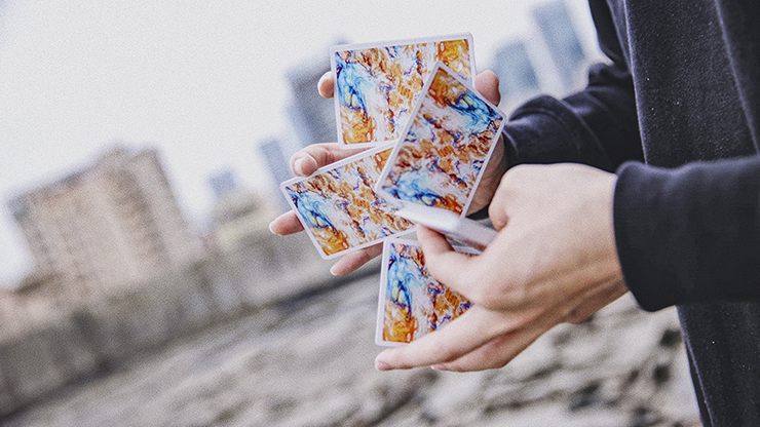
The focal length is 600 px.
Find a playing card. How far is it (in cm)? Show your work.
Pixel: (443, 145)
Edges: (417, 203), (470, 86)
Span in pixels = √((470 − 417)² + (203 − 86)²) = 128 px
Real span ≈ 8.4 cm
Distance from the camera = focal length × real span / span in pixels = 600 × 8.4 / 128 = 39.4 cm
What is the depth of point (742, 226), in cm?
23.0
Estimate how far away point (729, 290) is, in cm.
23.9
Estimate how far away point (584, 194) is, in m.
0.266
